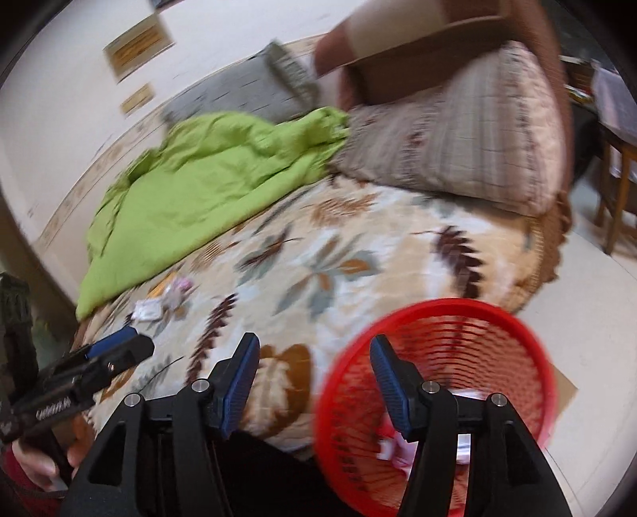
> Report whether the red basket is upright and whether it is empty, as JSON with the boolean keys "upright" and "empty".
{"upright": true, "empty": false}
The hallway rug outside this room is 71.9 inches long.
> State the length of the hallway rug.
The hallway rug is 71.9 inches long.
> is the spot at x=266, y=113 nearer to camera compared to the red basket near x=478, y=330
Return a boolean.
False
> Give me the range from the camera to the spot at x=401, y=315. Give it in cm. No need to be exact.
24 cm.
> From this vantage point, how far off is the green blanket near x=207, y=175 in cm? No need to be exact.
74 cm.
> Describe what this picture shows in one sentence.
Black grippers with blue-lined fingers are held in front of a bed or couch with a leaf-print cover, a bright green blanket and pillows, next to a red plastic basket with a few items inside.
